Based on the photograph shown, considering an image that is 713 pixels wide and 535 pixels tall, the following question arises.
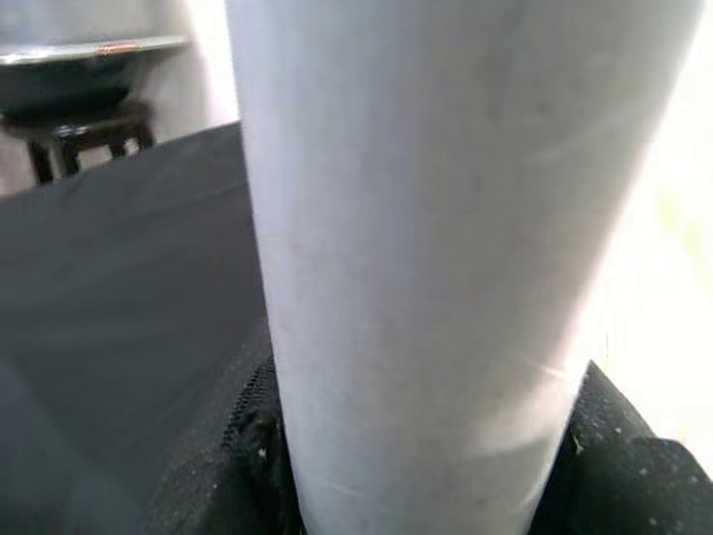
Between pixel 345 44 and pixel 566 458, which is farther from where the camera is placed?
pixel 566 458

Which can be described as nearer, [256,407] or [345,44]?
[345,44]

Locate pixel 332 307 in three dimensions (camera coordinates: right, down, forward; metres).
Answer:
(-0.003, 0.005, 0.052)

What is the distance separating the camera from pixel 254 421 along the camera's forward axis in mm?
63

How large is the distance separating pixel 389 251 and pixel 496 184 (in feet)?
0.041

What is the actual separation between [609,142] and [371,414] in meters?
0.039

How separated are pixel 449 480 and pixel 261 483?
25mm

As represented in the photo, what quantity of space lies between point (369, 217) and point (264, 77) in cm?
1.8

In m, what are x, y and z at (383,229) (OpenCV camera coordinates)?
(0.003, -0.003, 0.047)

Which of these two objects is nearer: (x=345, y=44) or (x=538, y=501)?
(x=345, y=44)

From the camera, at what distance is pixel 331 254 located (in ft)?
0.162

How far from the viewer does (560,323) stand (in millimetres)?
53

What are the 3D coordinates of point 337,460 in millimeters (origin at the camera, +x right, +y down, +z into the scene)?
(-2, 24, 55)

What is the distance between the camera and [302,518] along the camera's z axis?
2.51 inches

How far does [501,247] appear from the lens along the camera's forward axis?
4.7 centimetres

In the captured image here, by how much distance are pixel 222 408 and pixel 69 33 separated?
951 millimetres

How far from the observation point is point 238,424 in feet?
0.208

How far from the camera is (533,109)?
41 millimetres

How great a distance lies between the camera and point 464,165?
0.143 feet

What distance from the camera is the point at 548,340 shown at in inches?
2.09
